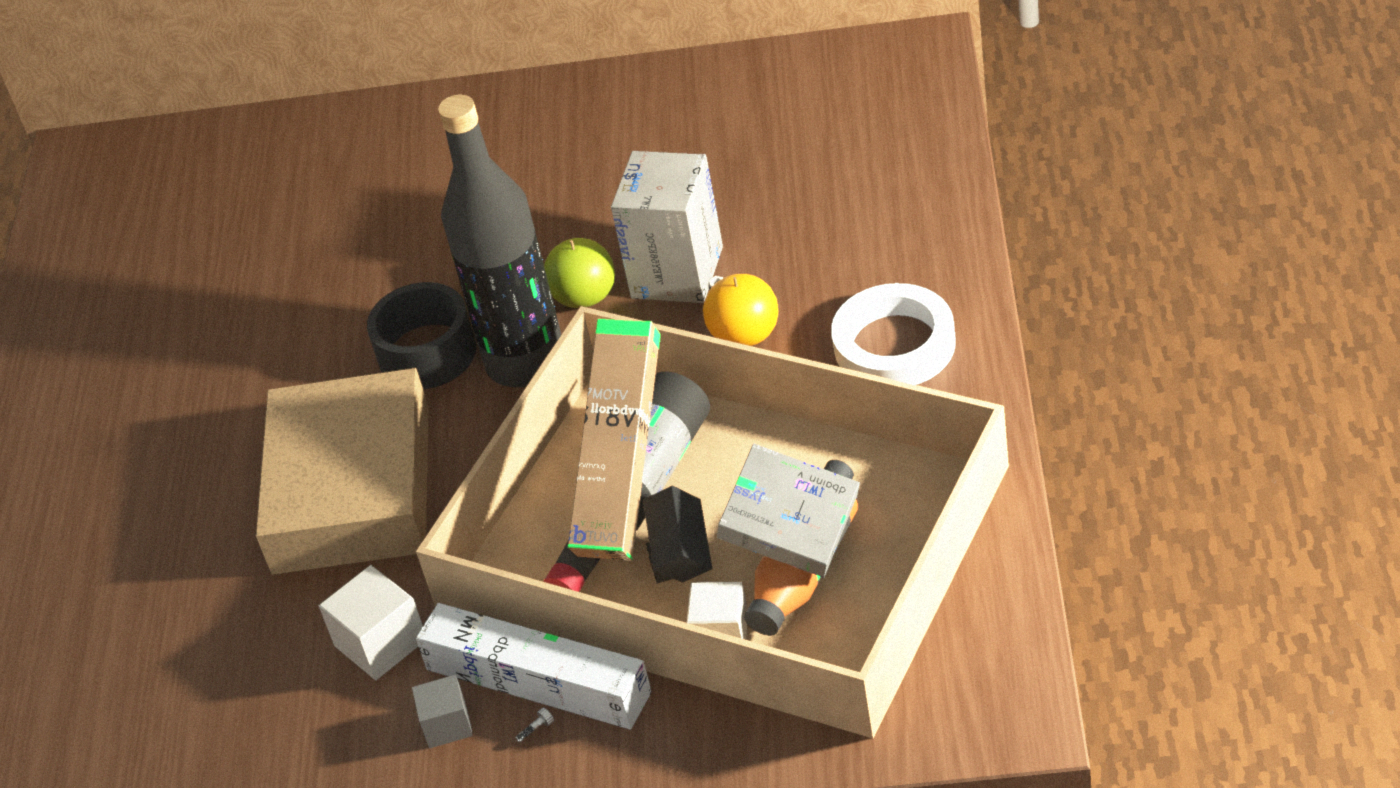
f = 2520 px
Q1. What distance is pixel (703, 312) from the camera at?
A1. 2.27 m.

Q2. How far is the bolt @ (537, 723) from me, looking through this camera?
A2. 2.01 m.

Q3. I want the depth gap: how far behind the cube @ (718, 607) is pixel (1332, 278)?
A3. 1.27 m.

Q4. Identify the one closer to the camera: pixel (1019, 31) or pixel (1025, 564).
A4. Pixel (1025, 564).

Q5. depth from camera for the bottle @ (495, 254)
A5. 2.17 m.

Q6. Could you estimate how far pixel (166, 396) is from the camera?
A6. 2.35 m.

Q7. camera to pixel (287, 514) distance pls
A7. 2.15 m.

